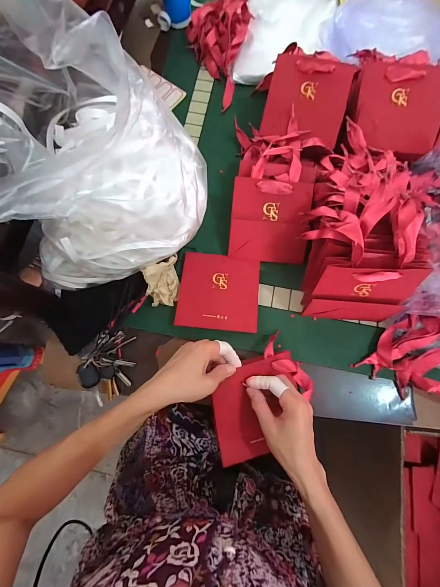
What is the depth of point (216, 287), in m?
0.455
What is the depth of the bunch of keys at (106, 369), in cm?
43.5
